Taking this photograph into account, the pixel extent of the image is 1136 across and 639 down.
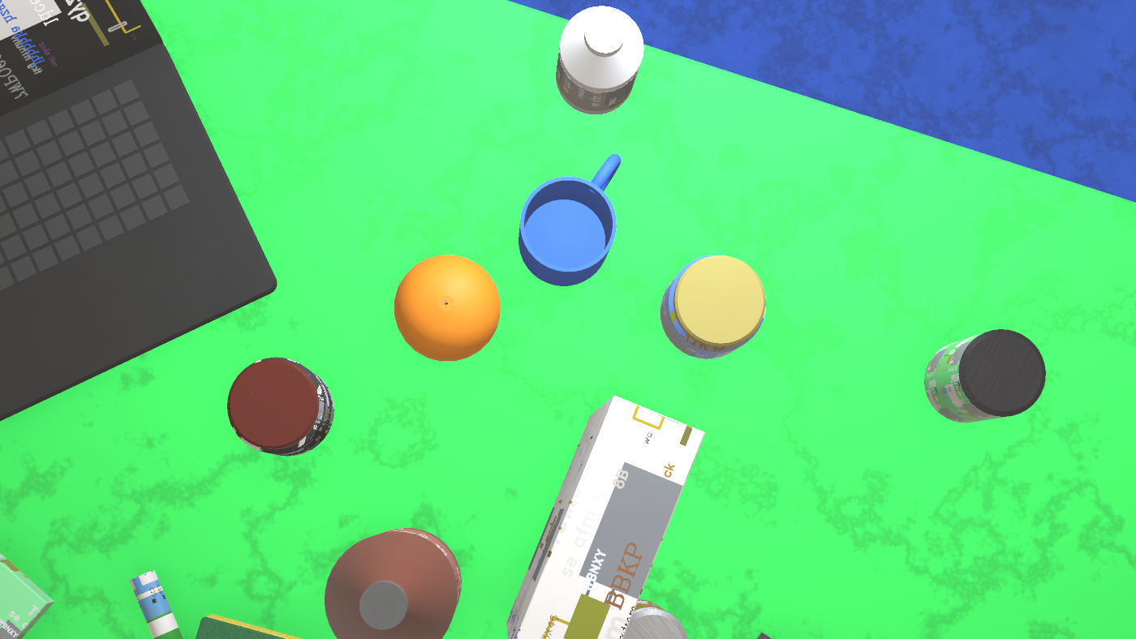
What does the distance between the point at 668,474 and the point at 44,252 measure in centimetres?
58.4

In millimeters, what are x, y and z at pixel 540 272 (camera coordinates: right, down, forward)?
(-22, -37, 1478)

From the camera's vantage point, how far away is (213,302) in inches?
58.80

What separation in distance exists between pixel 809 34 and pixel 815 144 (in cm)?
93.0

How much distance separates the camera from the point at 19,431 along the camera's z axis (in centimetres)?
149.0

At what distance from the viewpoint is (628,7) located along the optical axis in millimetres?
2426

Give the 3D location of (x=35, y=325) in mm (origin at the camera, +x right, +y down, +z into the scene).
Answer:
(-423, 5, 1486)

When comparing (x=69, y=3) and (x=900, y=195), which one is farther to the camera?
(x=900, y=195)

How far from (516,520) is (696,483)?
148 millimetres

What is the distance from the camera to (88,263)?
1493 millimetres

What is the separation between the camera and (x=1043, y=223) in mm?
1538

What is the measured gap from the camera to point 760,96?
5.049 feet

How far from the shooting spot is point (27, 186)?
4.907 feet

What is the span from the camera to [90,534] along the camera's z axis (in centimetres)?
148.5

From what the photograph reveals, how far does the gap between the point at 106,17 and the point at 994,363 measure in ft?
2.411

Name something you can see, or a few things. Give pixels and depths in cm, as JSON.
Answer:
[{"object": "mug", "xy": [569, 227], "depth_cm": 151.8}]

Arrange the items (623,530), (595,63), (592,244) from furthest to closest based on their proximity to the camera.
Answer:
(592,244)
(595,63)
(623,530)

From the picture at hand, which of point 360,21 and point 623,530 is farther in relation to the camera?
point 360,21
